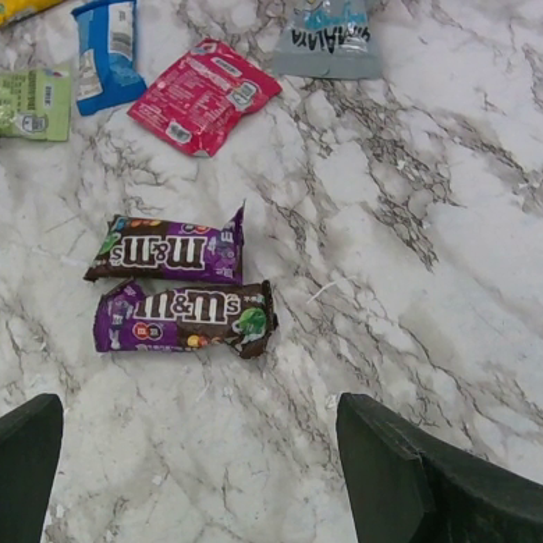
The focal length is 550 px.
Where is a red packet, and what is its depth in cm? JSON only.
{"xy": [191, 107], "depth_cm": 45.0}
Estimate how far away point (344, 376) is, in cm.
36.1
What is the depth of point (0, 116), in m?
0.470
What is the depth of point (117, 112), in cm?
47.6
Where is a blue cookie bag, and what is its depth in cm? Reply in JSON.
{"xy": [107, 82], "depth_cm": 46.5}
